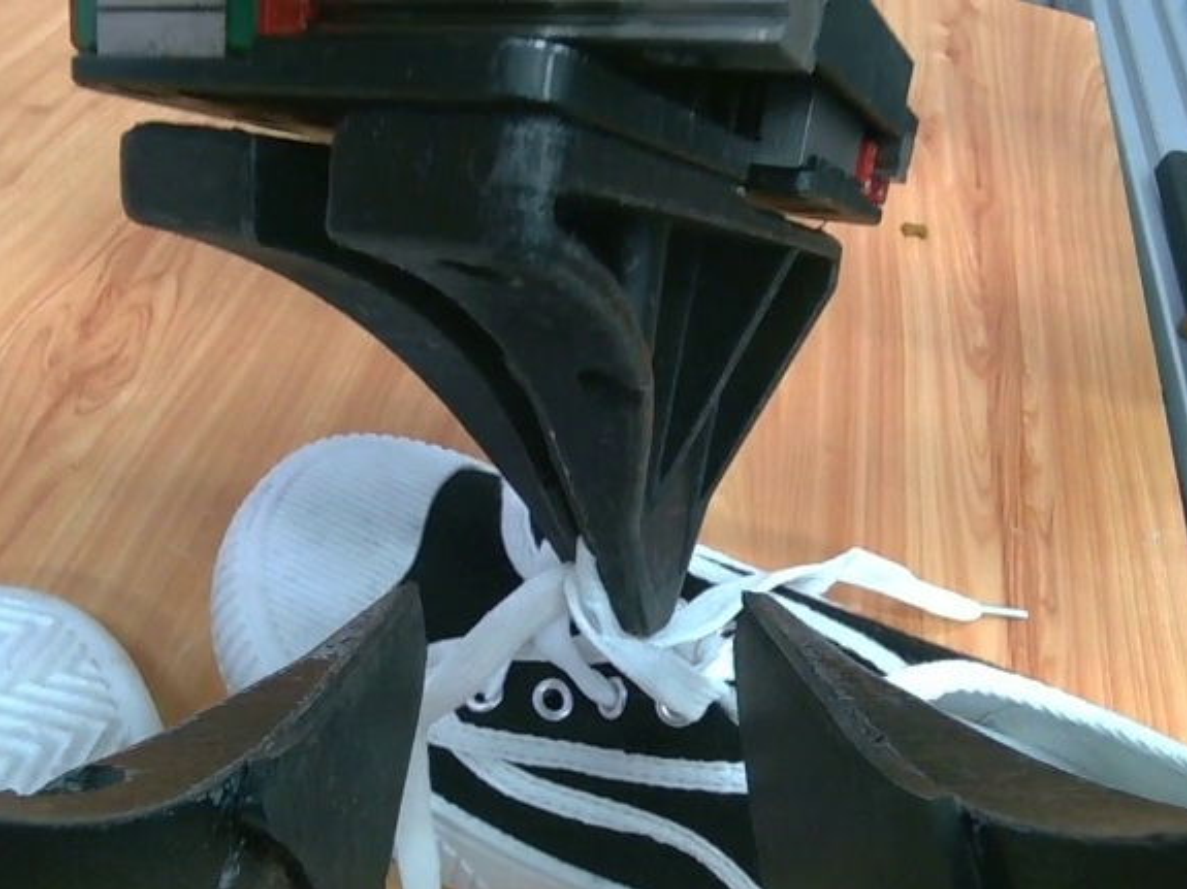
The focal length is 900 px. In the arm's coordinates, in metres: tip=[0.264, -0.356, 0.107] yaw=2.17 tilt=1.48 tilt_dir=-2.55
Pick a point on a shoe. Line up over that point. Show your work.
Shoe: pixel (576, 815)
Spot straight below the gripper: (581, 608)
Offset right in the picture ≈ 0.004 m
Offset up in the picture ≈ -0.020 m
Picture right, in the arm's axes = (cos(yaw), sin(yaw)) = (cos(2.17), sin(2.17)) = (-0.564, 0.826)
Picture up, in the arm's axes = (-sin(yaw), cos(yaw)) = (-0.826, -0.564)
Move = offset right · picture right + offset up · picture up = 0.004 · (-0.564, 0.826) + (-0.020) · (-0.826, -0.564) = (0.014, 0.015) m
Goal = tip + move = (0.264, -0.356) + (0.014, 0.015) = (0.278, -0.341) m
Length of the move = √(0.014² + 0.015²) = 0.021 m
Lined up already (within 0.02 m)? 0.021 ≥ 0.02, so no
